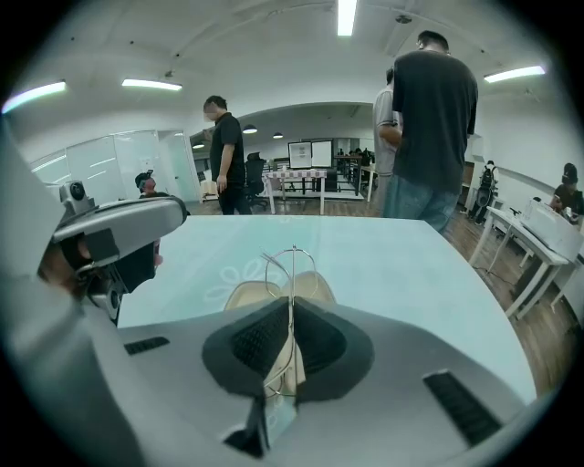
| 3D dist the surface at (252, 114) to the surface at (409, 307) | 12.5 feet |
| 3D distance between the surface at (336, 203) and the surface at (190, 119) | 14.8 feet |
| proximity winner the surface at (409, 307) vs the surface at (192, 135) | the surface at (409, 307) |
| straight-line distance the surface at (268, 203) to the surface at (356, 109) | 15.6 feet |
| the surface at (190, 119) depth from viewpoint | 8.8 feet |
